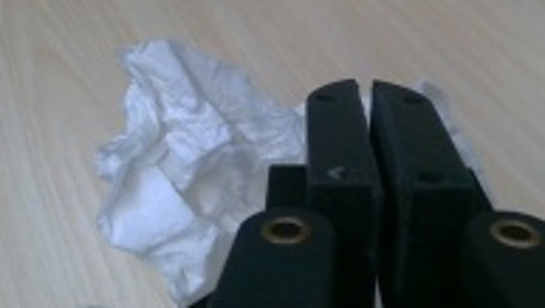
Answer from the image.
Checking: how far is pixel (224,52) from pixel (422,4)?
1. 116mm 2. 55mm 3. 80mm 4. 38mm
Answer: 3
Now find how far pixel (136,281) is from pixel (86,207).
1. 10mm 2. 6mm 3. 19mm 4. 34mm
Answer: 4
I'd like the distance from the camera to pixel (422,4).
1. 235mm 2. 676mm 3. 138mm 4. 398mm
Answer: 1
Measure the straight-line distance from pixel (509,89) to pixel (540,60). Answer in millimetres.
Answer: 17mm
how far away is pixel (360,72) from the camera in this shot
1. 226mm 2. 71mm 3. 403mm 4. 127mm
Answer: 1
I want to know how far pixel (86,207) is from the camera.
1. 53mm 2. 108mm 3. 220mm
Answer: 3
